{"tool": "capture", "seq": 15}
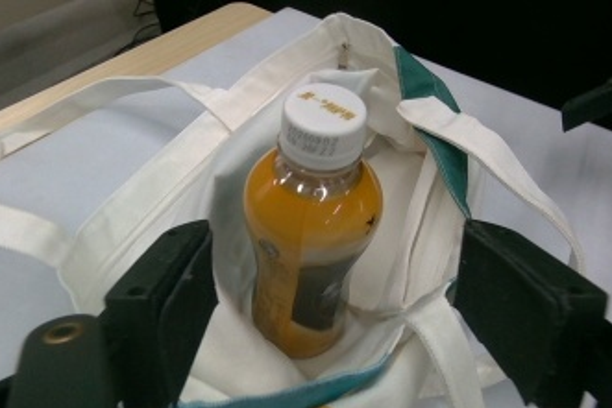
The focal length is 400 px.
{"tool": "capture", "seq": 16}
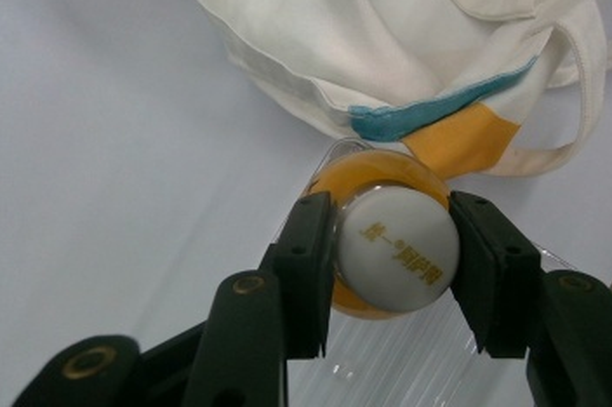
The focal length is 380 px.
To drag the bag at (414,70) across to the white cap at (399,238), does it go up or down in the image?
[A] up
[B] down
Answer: [B]
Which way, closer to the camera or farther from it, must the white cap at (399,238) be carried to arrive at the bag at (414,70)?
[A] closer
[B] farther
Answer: [B]
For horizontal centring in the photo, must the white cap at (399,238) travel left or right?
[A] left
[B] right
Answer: [A]
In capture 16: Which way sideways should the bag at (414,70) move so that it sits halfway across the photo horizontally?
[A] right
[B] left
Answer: [B]
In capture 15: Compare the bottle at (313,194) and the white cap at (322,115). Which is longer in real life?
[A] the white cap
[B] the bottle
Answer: [B]
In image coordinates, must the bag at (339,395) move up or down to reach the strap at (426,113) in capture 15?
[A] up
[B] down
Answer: [A]
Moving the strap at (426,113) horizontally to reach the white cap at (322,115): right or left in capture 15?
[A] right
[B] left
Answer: [B]
